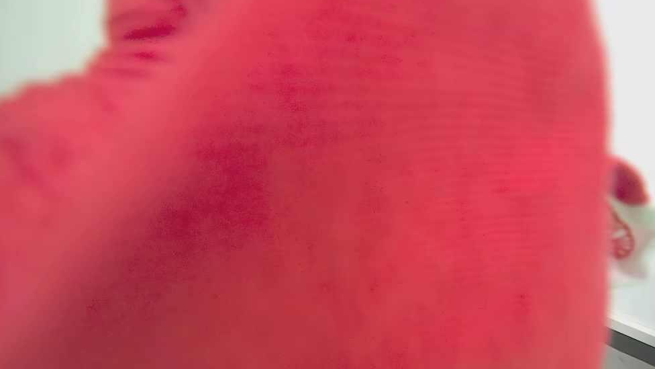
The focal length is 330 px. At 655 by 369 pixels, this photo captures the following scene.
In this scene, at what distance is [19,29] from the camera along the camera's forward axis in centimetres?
53.1

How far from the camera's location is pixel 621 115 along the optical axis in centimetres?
39.3

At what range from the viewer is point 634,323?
48.5cm

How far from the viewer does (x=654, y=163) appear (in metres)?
0.386

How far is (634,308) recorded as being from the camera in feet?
1.561

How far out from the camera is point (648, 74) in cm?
35.8
